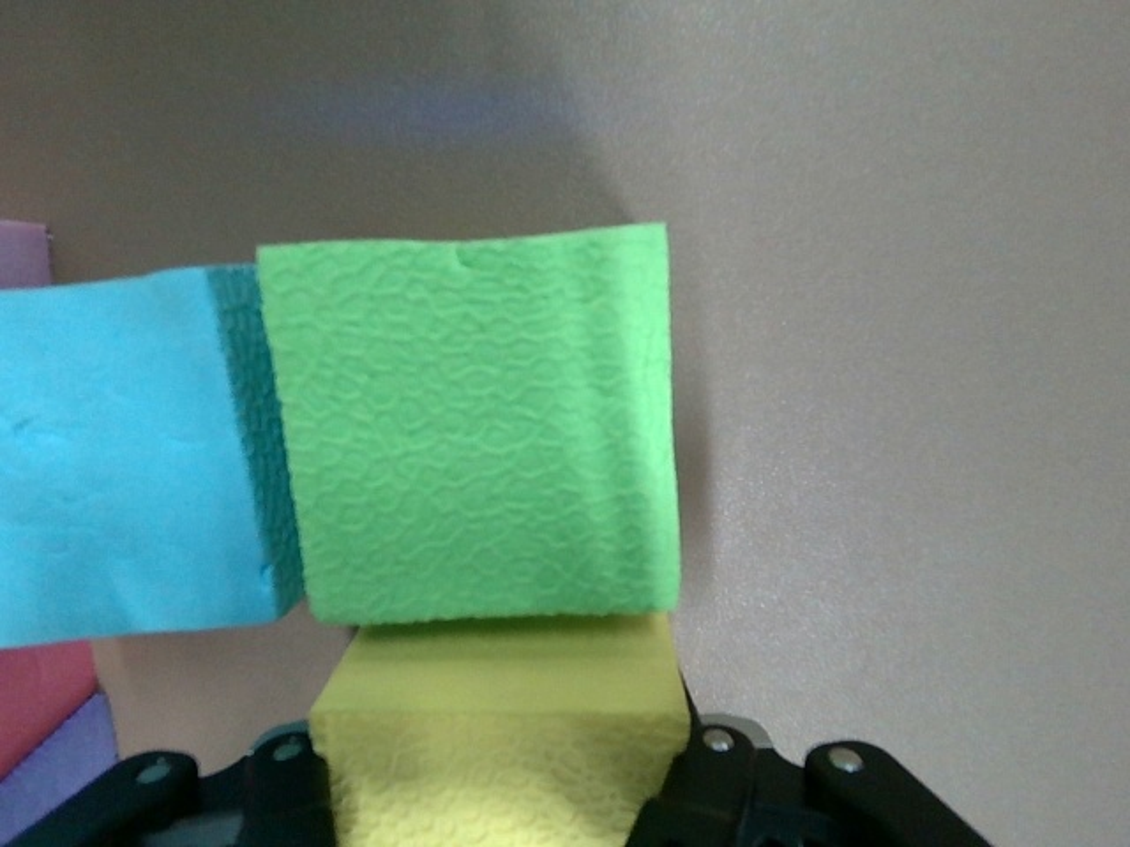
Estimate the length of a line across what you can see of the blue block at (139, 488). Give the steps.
Real size ≈ 5.7 cm
Edges: (120, 279), (153, 632)
Size in the image = sqrt((153 - 120)^2 + (632 - 279)^2) = 355 px
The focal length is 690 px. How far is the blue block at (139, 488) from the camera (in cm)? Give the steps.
Depth = focal length * real size / size in the image = 690 * 5.7 / 355 = 11.1 cm
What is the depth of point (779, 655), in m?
0.173
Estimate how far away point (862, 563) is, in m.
0.167
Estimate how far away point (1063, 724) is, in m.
0.175
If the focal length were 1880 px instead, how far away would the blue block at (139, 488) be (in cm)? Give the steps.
Depth = focal length * real size / size in the image = 1880 * 5.7 / 355 = 30.2 cm
